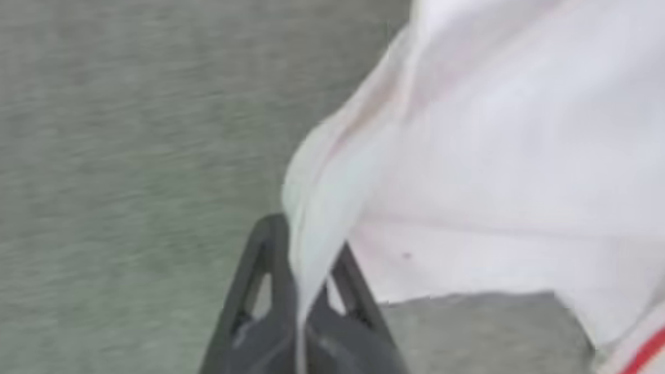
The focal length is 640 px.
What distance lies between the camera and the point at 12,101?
0.420ft

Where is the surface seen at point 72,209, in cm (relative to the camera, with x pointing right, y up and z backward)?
(-5.6, -0.5, -13.3)

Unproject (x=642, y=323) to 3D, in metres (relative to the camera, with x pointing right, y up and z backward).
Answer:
(0.068, -0.030, -0.145)

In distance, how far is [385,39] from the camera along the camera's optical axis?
13.6cm

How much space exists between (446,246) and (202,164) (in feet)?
0.179

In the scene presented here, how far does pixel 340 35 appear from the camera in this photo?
13.5 cm

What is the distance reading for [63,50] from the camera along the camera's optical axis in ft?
0.420

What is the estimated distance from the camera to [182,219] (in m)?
0.137

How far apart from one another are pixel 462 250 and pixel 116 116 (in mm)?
78

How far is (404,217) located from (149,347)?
0.063m

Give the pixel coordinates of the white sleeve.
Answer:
(617, 78)

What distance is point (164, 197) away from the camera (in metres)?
0.136

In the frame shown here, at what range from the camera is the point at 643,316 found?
0.473 ft

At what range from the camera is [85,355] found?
139mm

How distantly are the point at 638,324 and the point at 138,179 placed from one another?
0.114m
